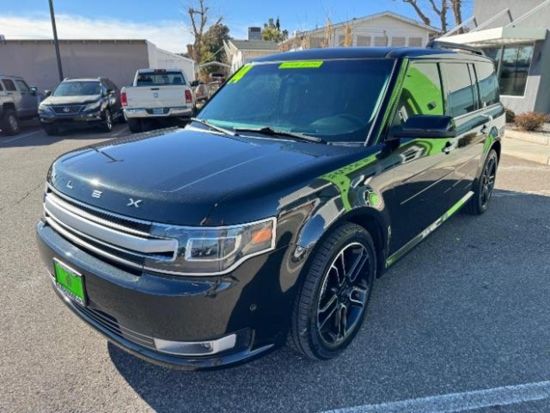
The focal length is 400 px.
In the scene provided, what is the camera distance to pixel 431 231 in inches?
144

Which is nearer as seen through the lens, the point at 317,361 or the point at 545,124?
the point at 317,361

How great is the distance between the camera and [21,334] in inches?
111

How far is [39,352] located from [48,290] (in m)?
0.88

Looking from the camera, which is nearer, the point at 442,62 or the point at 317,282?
the point at 317,282

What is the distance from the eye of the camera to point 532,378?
94.9 inches

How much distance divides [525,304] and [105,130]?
13.0 metres

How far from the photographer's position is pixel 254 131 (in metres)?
2.98

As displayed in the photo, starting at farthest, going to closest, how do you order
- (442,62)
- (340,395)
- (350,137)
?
1. (442,62)
2. (350,137)
3. (340,395)

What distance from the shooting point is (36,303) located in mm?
3215

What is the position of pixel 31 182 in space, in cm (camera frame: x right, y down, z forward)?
(-424, -42, 703)

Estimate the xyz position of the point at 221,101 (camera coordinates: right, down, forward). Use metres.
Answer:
(-0.49, -0.96, 3.66)

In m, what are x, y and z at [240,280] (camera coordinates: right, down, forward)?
(-0.16, 0.34, 1.87)

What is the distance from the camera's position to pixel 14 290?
3.41 meters

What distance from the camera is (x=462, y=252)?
4.13m

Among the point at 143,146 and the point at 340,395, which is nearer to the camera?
the point at 340,395

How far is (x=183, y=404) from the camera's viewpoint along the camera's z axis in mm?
2230

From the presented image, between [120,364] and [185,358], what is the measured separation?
84 cm

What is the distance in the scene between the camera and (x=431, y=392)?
7.57ft

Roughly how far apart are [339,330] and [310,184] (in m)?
1.04

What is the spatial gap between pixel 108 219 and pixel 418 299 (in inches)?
97.2

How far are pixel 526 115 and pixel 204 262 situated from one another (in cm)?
1166

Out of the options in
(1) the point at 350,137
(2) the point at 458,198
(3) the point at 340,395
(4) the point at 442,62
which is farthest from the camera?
(2) the point at 458,198
